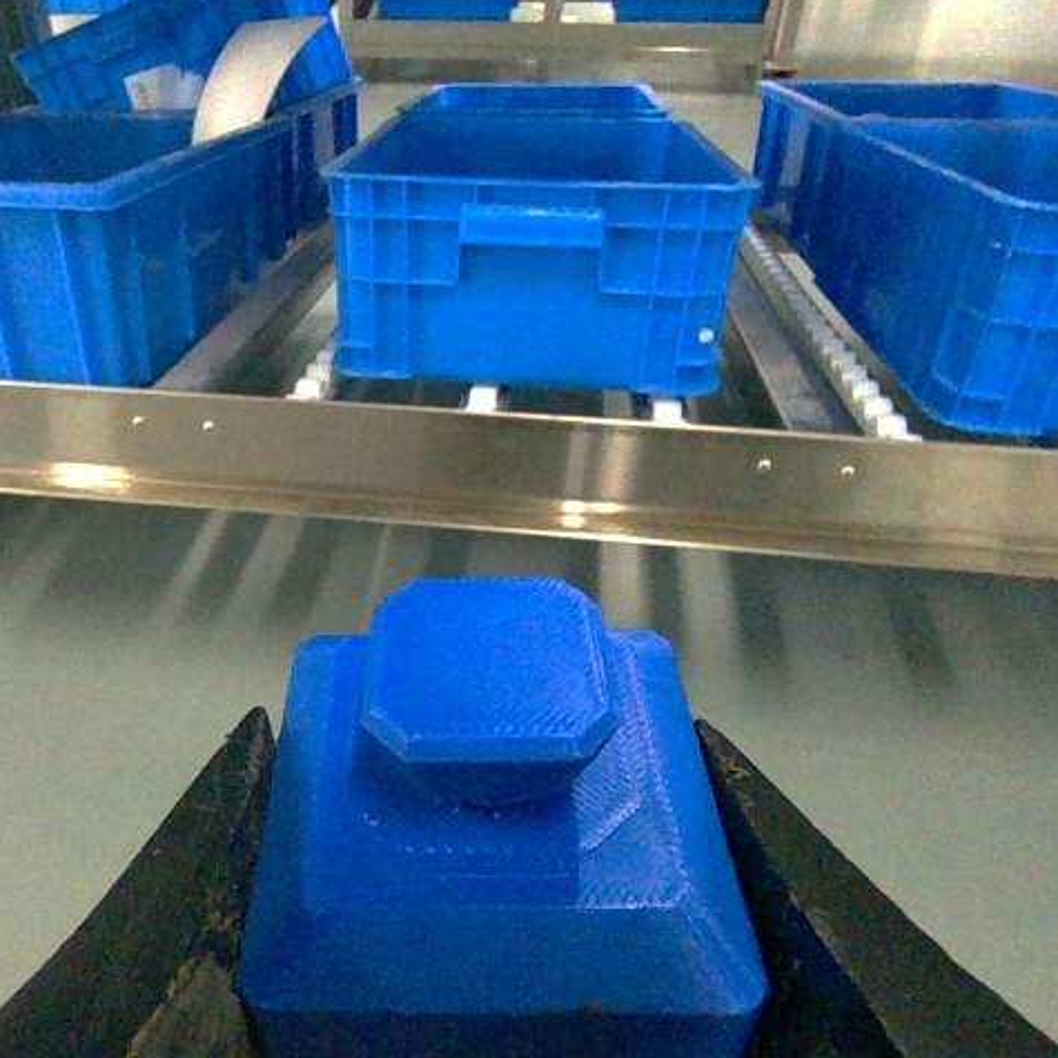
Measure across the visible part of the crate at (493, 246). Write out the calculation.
Physical size ≈ 29.2 cm
Edge pixels: (338, 237), (734, 260)
Apparent size = √((734 - 338)² + (260 - 237)²) = 397 px
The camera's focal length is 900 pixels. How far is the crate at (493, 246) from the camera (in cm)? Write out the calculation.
Depth = focal length · physical size / apparent size = 900 · 29.2 / 397 = 66.2 cm
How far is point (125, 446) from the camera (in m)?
0.704
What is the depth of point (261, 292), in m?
0.897
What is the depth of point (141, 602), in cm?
103.6
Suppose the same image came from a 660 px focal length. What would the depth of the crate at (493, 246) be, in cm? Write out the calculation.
Depth = focal length · physical size / apparent size = 660 · 29.2 / 397 = 48.5 cm
